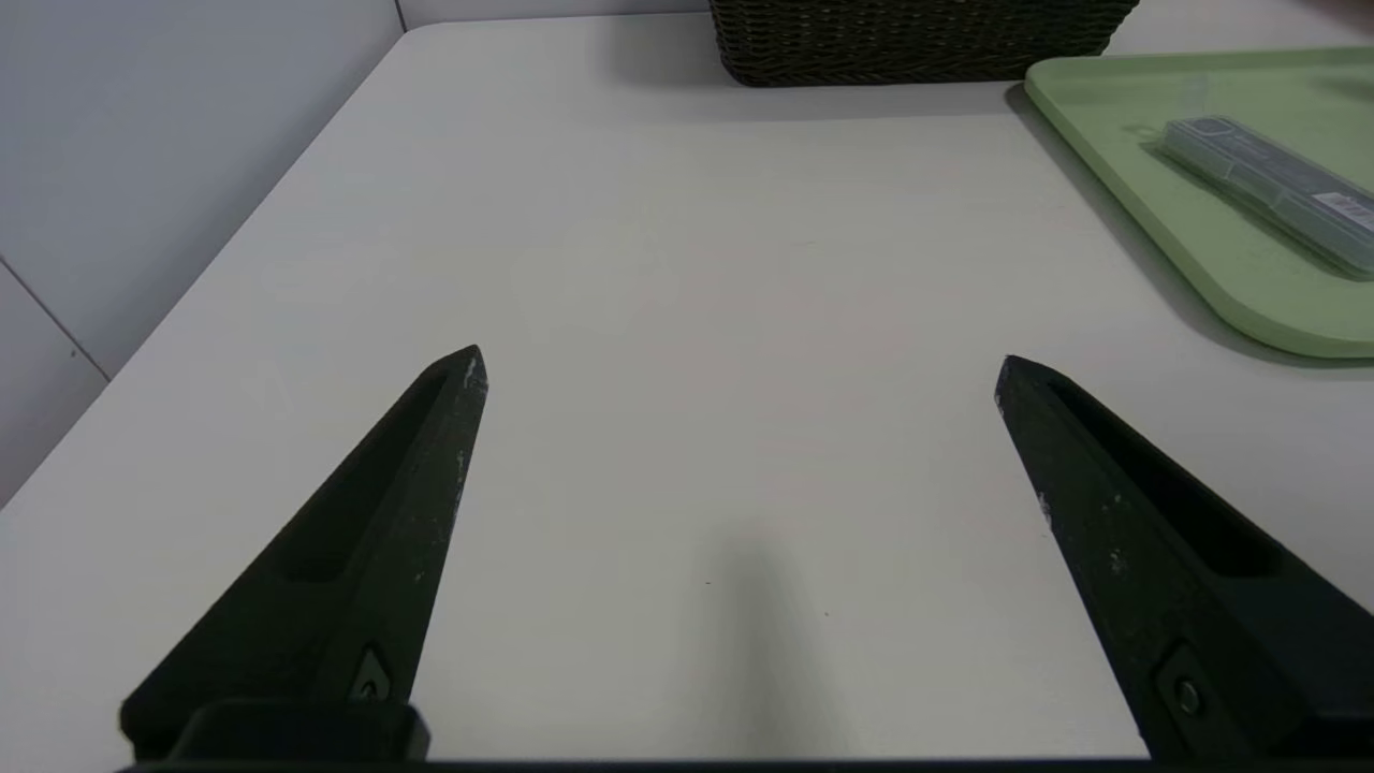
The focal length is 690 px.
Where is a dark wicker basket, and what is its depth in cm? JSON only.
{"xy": [794, 41], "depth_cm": 41.2}
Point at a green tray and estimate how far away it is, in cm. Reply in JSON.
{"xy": [1295, 92], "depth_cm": 40.1}
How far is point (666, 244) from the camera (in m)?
0.317
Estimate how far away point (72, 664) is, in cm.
18.3
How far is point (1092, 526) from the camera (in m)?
0.094
